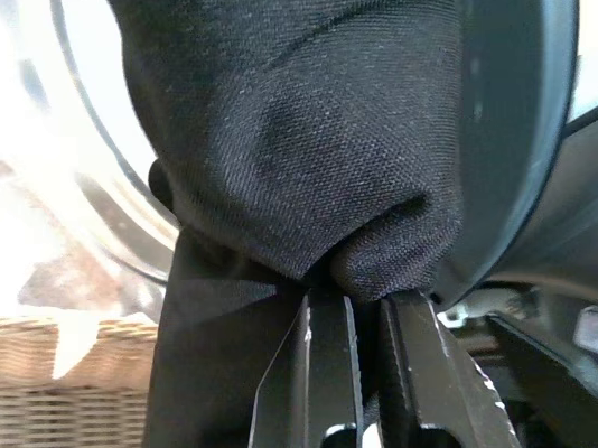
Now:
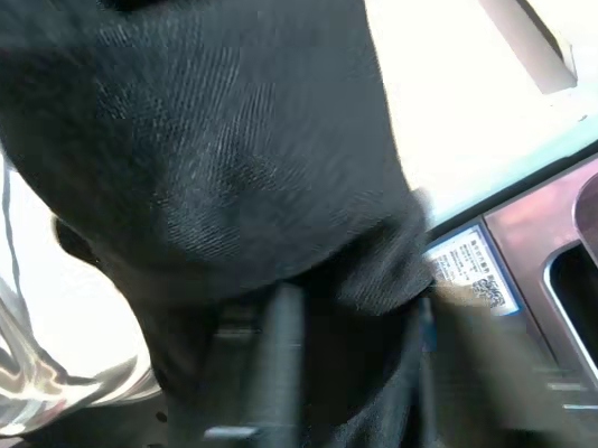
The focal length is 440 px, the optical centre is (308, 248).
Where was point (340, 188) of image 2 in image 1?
moved
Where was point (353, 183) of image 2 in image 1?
moved
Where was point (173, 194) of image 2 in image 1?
moved
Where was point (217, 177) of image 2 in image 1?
moved
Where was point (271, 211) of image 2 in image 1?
moved
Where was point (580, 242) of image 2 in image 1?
out of view
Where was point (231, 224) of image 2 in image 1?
moved
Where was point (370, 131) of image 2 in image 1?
moved
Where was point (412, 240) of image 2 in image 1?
moved
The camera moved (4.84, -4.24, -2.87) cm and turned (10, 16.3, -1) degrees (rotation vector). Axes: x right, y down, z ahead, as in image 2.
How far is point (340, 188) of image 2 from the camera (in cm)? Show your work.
Same point in image 1: it moved, so can't triangulate
Depth by eye ~ 6.8 cm
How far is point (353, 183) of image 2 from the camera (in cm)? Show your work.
Same point in image 1: it moved, so can't triangulate
Depth by eye ~ 6.8 cm
